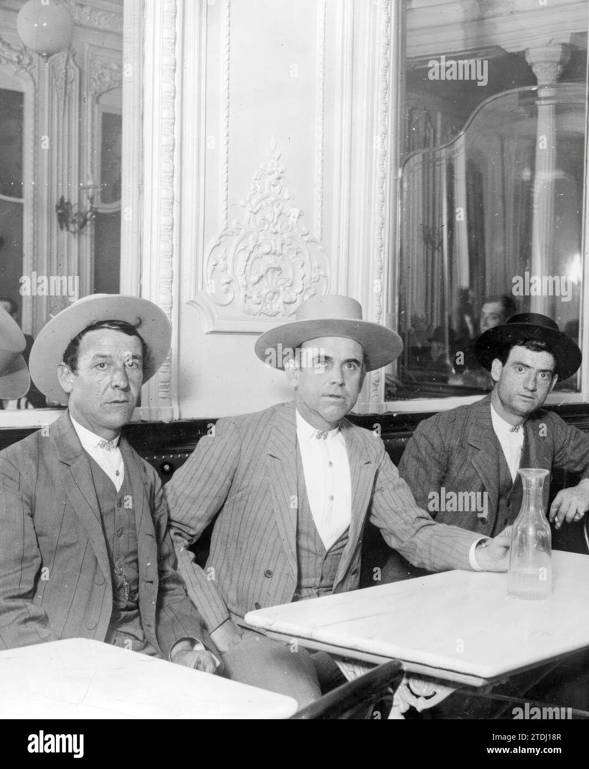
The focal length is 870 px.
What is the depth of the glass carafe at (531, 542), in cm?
224.2
